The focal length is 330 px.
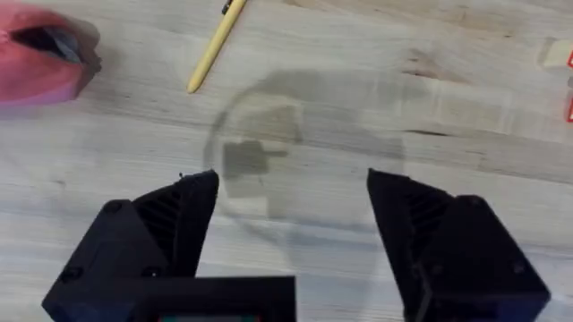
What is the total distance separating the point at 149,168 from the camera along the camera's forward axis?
1.105ft

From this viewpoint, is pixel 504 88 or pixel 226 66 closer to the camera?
pixel 226 66

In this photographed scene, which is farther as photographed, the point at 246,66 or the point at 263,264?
the point at 263,264

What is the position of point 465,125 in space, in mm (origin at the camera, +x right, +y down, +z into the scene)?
(192, -34, 360)

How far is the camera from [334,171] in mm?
355

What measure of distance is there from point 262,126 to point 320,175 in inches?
3.23

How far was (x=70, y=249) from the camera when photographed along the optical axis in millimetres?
343

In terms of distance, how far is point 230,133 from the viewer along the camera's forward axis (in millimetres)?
339

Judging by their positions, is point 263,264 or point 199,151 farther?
point 263,264

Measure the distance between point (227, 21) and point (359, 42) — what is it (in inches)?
5.24

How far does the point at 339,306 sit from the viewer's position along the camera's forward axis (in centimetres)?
38.3

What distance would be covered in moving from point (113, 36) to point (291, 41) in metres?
0.172

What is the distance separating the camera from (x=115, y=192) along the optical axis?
33.8cm

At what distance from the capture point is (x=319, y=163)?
1.156ft

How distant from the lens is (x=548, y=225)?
389mm

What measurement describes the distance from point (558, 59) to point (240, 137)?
0.341 m

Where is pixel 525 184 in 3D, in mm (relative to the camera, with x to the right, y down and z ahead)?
(273, 33, 378)

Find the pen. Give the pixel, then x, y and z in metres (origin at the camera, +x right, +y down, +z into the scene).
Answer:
(216, 45), at (-0.072, -0.108, 0.318)
